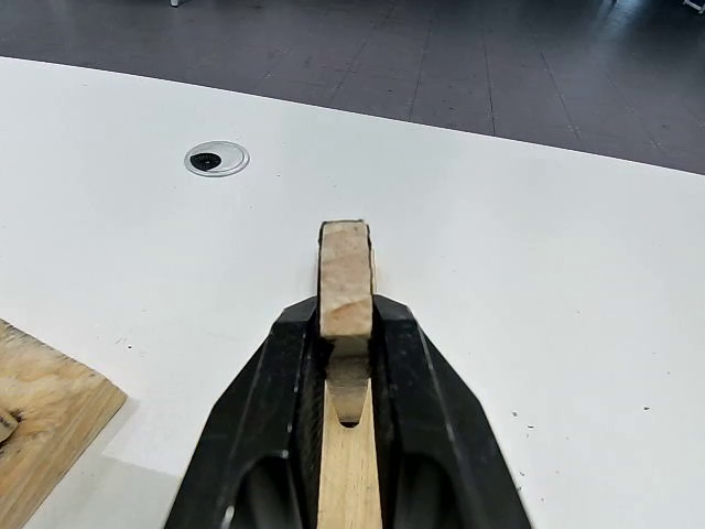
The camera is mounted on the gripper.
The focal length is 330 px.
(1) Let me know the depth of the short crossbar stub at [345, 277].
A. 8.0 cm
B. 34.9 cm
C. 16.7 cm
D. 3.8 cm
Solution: A
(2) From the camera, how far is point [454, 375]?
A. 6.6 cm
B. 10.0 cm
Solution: A
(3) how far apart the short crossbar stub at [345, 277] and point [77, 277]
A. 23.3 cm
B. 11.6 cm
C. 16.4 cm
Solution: A
